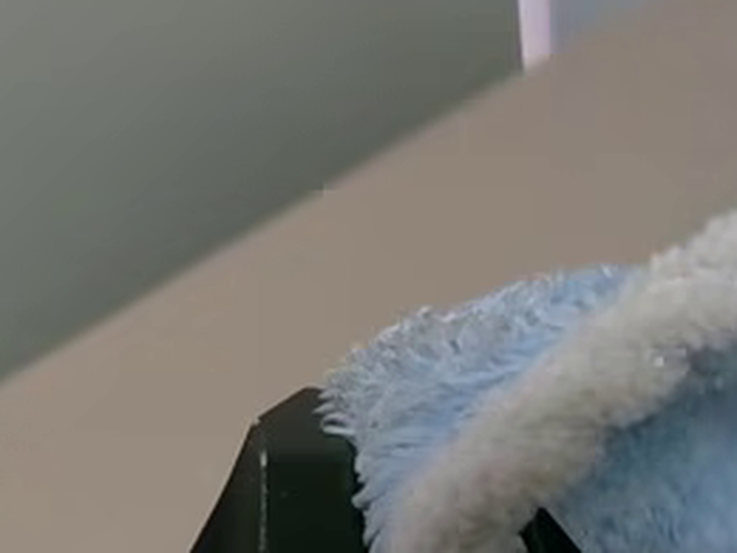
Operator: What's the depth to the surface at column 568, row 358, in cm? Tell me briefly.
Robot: I'd say 6.8cm.
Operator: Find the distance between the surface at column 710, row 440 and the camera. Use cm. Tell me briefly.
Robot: That's 8.1cm.
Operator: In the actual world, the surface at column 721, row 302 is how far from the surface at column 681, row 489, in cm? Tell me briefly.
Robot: I get 2.1cm.
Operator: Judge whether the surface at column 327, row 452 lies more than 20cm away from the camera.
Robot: nope
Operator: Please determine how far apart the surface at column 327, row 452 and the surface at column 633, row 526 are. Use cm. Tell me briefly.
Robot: Roughly 2.3cm.
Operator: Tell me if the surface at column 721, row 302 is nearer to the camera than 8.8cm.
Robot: yep
